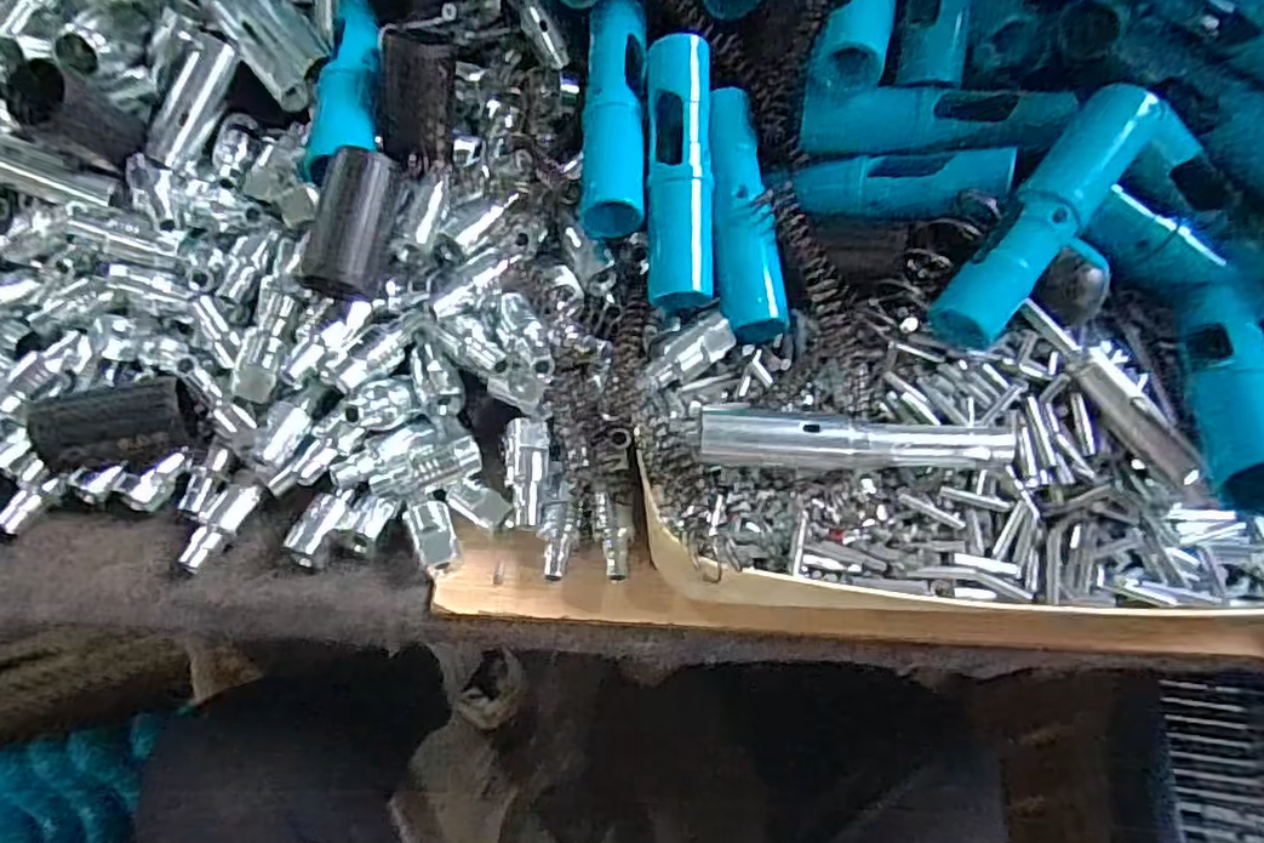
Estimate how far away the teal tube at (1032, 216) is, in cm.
31.7
